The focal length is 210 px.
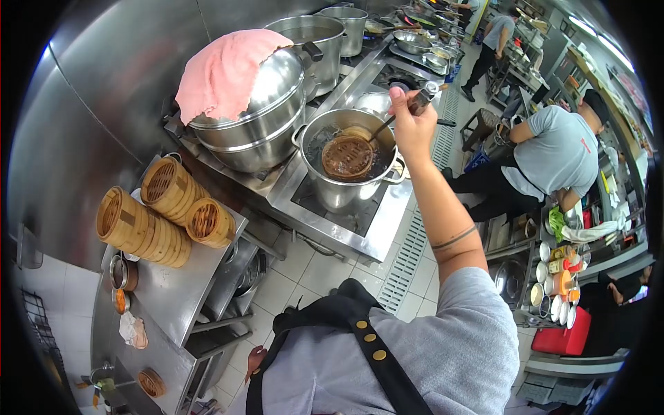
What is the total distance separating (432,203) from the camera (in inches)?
14.23

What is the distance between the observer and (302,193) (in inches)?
31.37

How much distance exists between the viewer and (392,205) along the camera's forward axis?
80.5 cm

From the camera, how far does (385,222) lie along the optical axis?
0.788 meters

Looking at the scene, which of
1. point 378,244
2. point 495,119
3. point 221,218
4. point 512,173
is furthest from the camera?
point 495,119

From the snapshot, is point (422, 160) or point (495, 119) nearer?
point (422, 160)

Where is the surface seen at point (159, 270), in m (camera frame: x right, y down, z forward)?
(-0.726, 0.268, 0.616)

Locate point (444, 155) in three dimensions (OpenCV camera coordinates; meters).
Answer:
(1.091, -0.500, 1.910)

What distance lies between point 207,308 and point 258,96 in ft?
3.637

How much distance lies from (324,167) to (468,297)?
47.4 cm

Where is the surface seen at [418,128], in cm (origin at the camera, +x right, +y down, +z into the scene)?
(13.3, -12.5, 31.4)

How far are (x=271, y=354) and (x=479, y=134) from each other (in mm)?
2330

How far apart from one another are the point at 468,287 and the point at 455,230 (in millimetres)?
127

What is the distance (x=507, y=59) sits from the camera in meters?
1.720

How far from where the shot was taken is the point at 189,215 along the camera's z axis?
59.3 centimetres

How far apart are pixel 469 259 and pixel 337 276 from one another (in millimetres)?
1222

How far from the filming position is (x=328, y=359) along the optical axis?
0.719ft

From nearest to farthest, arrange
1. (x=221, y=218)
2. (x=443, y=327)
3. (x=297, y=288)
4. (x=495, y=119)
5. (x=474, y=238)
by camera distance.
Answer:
(x=443, y=327) < (x=474, y=238) < (x=221, y=218) < (x=297, y=288) < (x=495, y=119)

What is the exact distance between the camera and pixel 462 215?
1.146 ft

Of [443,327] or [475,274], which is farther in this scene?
[475,274]

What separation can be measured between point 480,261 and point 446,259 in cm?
7.0

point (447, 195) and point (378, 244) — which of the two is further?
point (378, 244)

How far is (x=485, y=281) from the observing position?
9.88 inches
